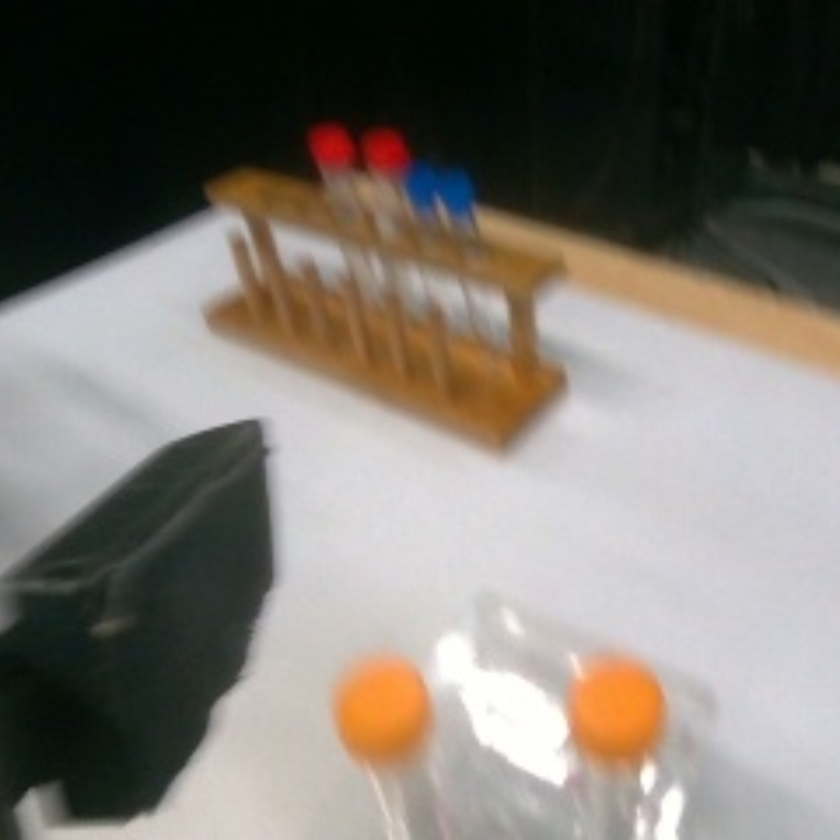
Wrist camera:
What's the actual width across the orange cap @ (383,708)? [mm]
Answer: 20 millimeters
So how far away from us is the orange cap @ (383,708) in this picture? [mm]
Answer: 164 millimeters
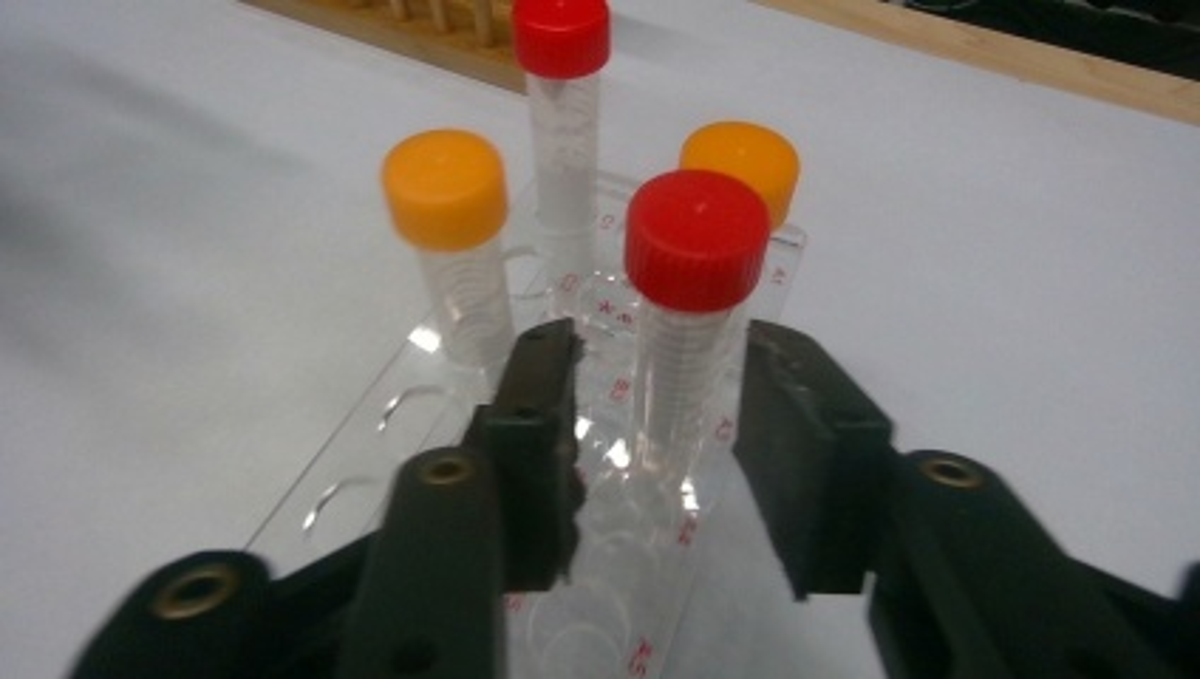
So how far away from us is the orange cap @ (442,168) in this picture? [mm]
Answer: 103 millimeters
